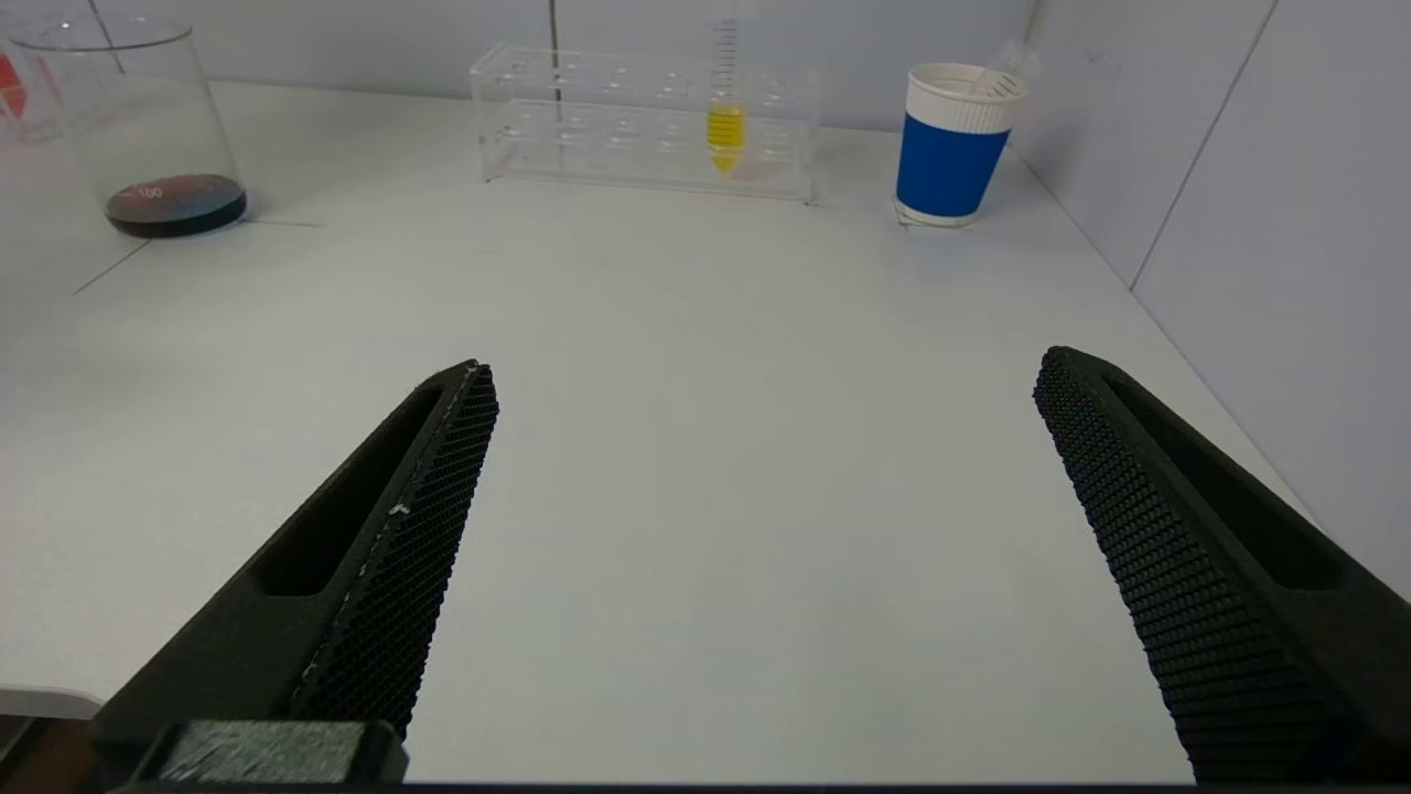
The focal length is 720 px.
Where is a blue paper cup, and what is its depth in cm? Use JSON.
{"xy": [957, 128], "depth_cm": 45.1}
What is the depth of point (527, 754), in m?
0.205
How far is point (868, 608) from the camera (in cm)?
25.1
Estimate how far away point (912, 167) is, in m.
0.485
